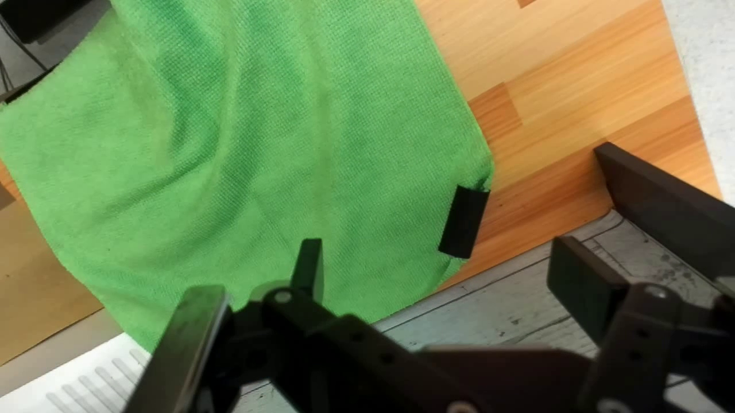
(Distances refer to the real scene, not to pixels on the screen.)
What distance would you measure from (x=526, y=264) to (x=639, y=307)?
0.17 m

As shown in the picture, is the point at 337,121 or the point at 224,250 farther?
the point at 224,250

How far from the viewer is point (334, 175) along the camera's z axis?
286mm

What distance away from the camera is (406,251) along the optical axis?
0.30m

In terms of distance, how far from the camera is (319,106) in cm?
26.7

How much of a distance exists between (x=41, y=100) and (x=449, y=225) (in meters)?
0.28

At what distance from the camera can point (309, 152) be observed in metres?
0.28

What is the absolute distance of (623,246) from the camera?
24.8 centimetres

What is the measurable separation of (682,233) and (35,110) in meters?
0.38

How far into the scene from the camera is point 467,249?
0.28m

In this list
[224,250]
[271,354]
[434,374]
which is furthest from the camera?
[224,250]

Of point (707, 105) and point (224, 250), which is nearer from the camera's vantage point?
point (707, 105)

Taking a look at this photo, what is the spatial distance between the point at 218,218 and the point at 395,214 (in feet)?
0.41

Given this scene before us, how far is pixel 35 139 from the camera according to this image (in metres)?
0.28

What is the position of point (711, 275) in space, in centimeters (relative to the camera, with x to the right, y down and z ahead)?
(15.9, 3.1, 19.6)

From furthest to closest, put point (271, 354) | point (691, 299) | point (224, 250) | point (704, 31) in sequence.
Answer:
point (224, 250), point (704, 31), point (691, 299), point (271, 354)

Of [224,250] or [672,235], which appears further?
[224,250]

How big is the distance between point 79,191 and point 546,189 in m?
0.32

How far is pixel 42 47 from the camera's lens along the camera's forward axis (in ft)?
2.65

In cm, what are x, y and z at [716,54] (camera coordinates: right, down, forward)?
(19.6, -8.7, 23.7)

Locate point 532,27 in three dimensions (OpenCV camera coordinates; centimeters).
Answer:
(9.1, -10.1, 23.6)

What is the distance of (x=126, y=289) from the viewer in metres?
0.31

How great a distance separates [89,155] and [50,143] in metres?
0.03
